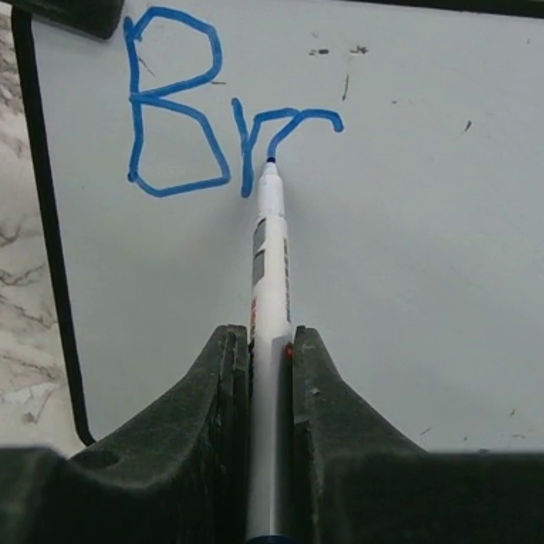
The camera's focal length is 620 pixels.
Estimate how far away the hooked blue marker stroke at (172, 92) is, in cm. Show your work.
Physical span ≈ 5.8 cm
Opposite edges: (167, 9), (180, 192)
Span in the image = √((180 − 167)² + (192 − 9)²) = 183 px
Distance = focal length × physical span / span in the image = 620 × 5.8 / 183 = 19.7 cm
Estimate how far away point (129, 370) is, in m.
0.26
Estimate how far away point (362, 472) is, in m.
0.03
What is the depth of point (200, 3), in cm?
17.6
